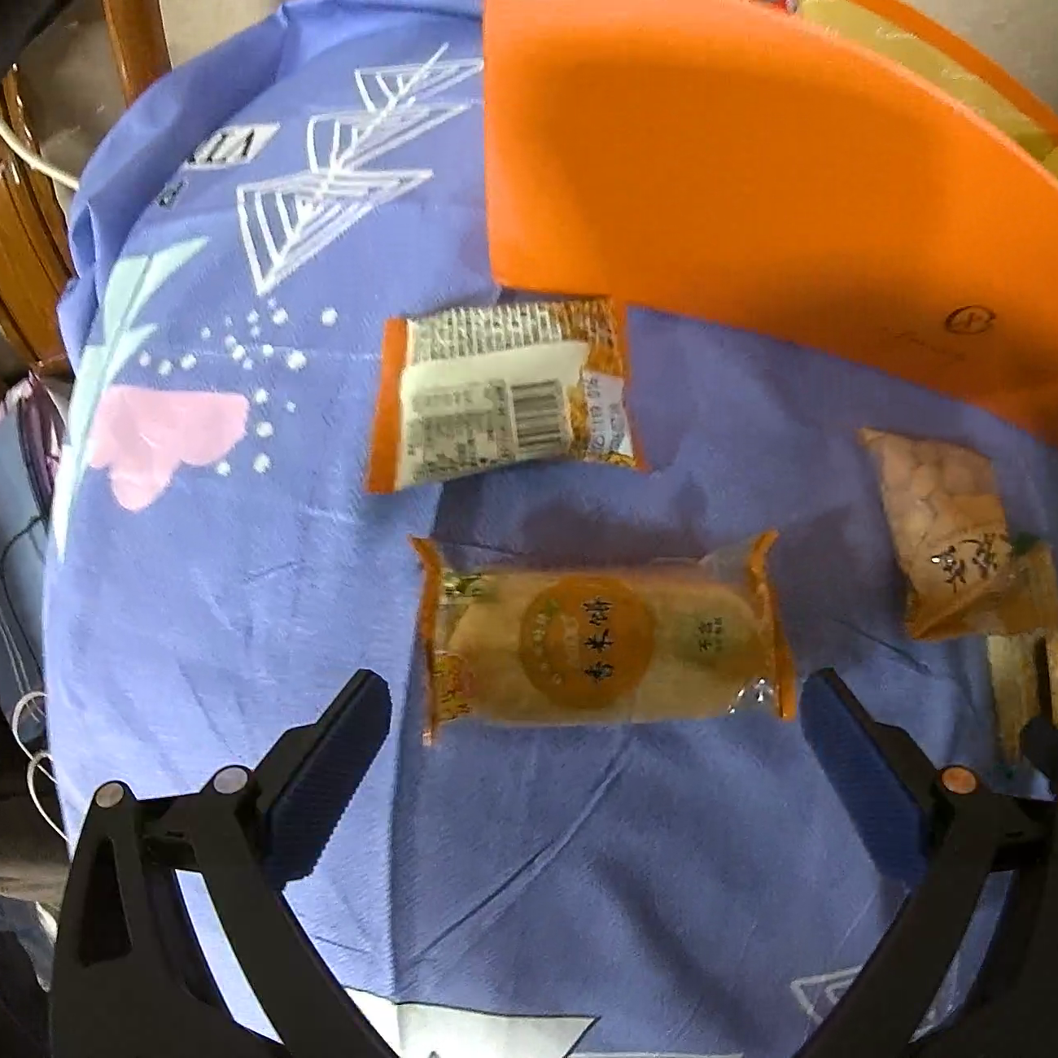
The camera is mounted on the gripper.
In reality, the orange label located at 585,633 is 0.032 metres wide.
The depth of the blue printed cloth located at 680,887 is 0.129 metres.
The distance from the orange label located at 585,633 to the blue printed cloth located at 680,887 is 0.094 metres.
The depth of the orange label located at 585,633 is 0.118 metres.
